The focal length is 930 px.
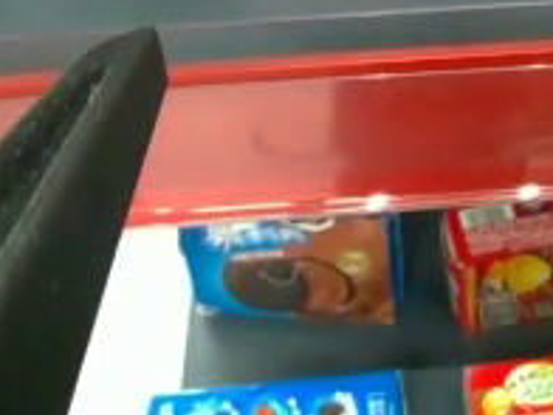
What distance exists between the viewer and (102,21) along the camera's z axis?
21.8cm

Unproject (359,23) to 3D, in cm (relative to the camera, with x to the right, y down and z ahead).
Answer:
(1.9, -4.1, 20.6)

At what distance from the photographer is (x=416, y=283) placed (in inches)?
23.44

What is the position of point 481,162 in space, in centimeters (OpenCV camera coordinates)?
(4.8, -1.0, 21.3)

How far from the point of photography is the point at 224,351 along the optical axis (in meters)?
0.596

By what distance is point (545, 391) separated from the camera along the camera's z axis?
0.467 meters

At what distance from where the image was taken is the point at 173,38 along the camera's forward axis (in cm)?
21.4

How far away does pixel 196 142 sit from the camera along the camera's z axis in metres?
0.218

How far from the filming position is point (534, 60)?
0.648 ft

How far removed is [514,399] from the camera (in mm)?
469

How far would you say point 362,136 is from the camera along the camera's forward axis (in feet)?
0.699

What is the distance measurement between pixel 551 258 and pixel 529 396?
3.60 inches

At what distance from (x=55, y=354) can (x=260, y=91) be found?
0.386ft

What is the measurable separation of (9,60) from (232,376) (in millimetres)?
391

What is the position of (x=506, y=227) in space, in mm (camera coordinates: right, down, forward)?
(129, 12, 505)
